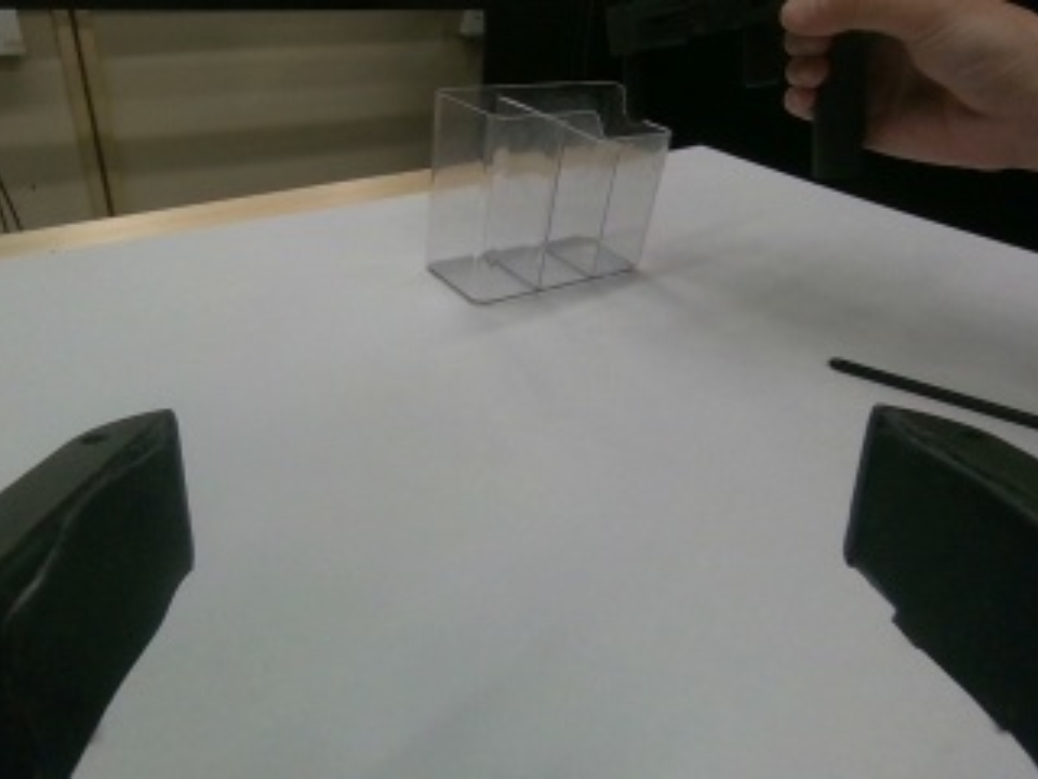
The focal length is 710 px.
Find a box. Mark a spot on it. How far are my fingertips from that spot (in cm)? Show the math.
Where the fingertips would meet: pixel (508, 436), depth ≈ 11.4 cm
Box: pixel (546, 186), depth ≈ 36.5 cm
Forward = object depth − fingertip depth = 36.5 − 11.4 = 25.1 cm
Right of the fingertips ≈ 4.1 cm
Down from the fingertips ≈ -11.3 cm
Distance = √(forward² + right² + down²) = √(25.1² + 4.1² + (-11.3)²) = 27.8 cm
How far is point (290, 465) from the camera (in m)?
0.266
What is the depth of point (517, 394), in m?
0.318
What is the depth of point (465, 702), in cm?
19.2
